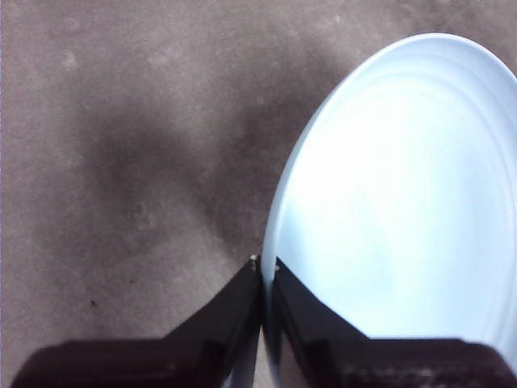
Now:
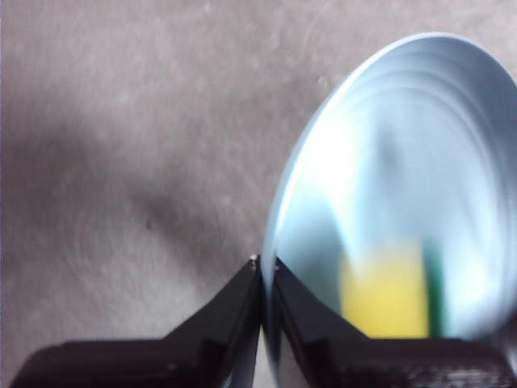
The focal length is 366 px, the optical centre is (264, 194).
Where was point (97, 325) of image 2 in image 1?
hidden
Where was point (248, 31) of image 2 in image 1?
[374, 38]
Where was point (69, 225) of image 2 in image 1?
[207, 208]
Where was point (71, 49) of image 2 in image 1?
[217, 55]
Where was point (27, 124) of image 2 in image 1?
[179, 118]
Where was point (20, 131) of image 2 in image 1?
[174, 124]
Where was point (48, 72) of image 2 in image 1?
[198, 74]
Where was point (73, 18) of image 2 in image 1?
[220, 27]
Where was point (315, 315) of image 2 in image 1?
on the gripper
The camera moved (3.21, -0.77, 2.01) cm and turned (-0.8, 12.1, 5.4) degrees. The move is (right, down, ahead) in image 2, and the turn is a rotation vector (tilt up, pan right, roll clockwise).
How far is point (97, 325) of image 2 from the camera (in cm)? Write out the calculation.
In image 1: hidden, so can't triangulate
Depth by eye ≈ 25.1 cm
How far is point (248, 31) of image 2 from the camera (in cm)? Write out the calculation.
In image 1: (374, 38)
Lens distortion: small
With the camera's turn undone = (374, 38) rotated by (0.8, -12.1, -5.4) degrees = (279, 32)
Parallax in x = 279 - 248 = 31 px
Pixels from centre = 279 - 264 = 15 px
Depth = (focal length · move right - pixels from centre · move ahead) / parallax = (366 · 3.21 - 15 · 2.01) / 31 = (1174.86 - 30.15) / 31 = 1144.71 / 31 = 36.9 cm
